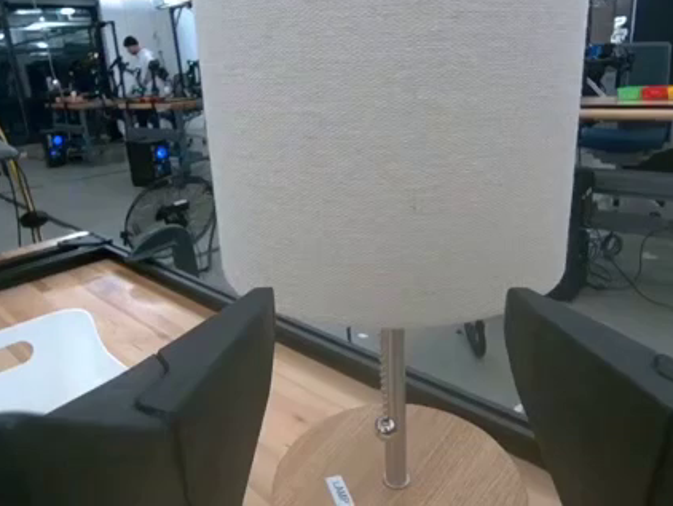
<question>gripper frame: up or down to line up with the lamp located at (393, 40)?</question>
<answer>Shift up.</answer>
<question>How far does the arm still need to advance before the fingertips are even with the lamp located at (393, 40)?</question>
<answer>That'd be 8.6 cm.</answer>
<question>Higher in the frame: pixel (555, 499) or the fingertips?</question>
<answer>In the frame, the fingertips appear higher than pixel (555, 499).</answer>
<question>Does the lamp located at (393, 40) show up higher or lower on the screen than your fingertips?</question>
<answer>In the 2D image, the lamp located at (393, 40) appears higher than the fingertips.</answer>
